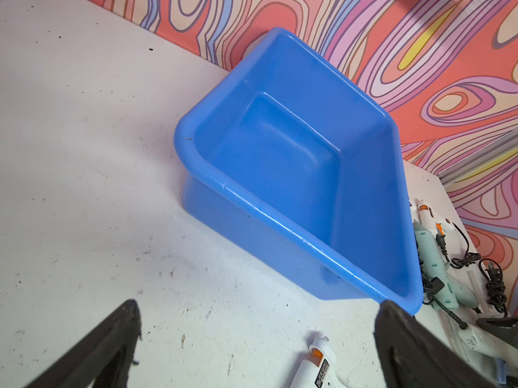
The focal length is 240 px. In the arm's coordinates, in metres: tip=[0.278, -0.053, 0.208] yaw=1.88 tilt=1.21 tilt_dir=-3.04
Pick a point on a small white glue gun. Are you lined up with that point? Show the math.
Small white glue gun: pixel (315, 382)
Where the gripper would land if lowered vertically: (157, 357)
Error right in the picture ≈ 0.168 m
Error up in the picture ≈ -0.017 m
Picture right, in the arm's axes = (cos(yaw), sin(yaw)) = (cos(1.88), sin(1.88)) = (-0.304, 0.953)
Picture up, in the arm's axes = (-sin(yaw), cos(yaw)) = (-0.953, -0.304)
Move = error right × picture right + error up × picture up = 0.168 × (-0.304, 0.953) + (-0.017) × (-0.953, -0.304) = (-0.035, 0.165) m
New position = tip + move = (0.278, -0.053) + (-0.035, 0.165) = (0.243, 0.112) m
Length of the move = √((-0.035)² + 0.165²) = 0.169 m
Lined up (within 0.02 m)? 0.169 ≥ 0.02, so no
